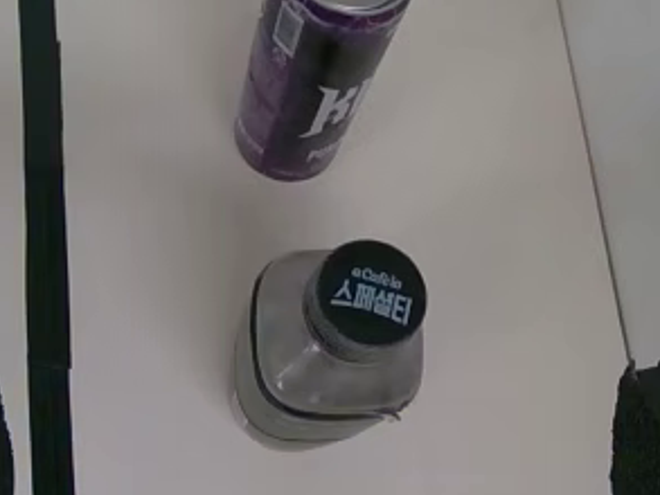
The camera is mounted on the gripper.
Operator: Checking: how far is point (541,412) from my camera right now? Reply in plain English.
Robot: The z-distance from the camera to point (541,412) is 47 cm.
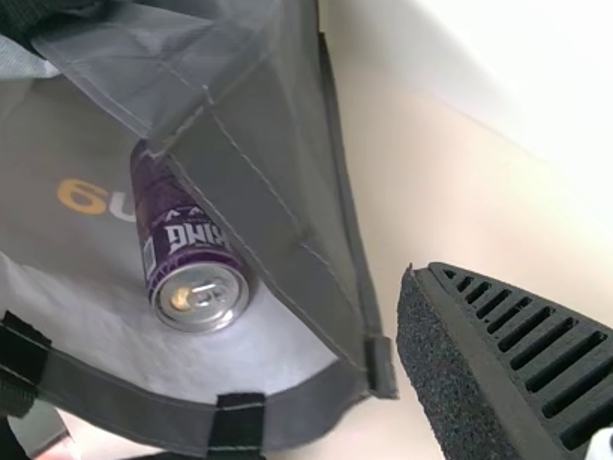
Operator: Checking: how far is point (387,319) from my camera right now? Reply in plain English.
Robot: The z-distance from the camera to point (387,319) is 38 cm.
